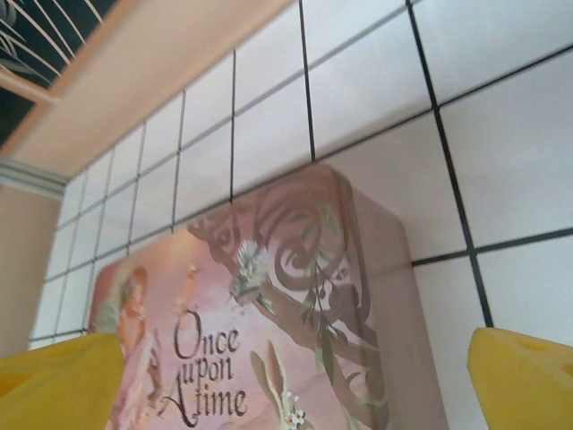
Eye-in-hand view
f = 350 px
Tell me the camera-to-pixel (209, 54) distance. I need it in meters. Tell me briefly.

It's roughly 0.462m from the lens.

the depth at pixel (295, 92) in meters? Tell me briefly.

That's 0.332m.

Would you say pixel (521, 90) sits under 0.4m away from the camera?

Yes

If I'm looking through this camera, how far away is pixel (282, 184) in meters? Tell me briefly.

Maybe 0.185m.

